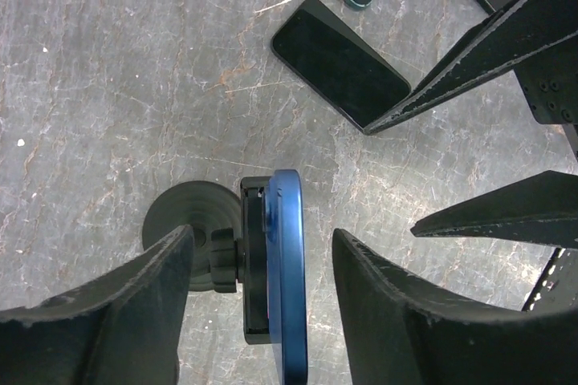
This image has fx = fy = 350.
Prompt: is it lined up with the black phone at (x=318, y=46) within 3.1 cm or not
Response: No

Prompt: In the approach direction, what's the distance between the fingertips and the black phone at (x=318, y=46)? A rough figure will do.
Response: 26 cm

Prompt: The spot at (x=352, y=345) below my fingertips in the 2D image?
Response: Yes

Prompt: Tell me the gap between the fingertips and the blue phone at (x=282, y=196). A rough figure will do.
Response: 5 cm

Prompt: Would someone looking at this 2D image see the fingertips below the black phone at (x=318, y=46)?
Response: Yes

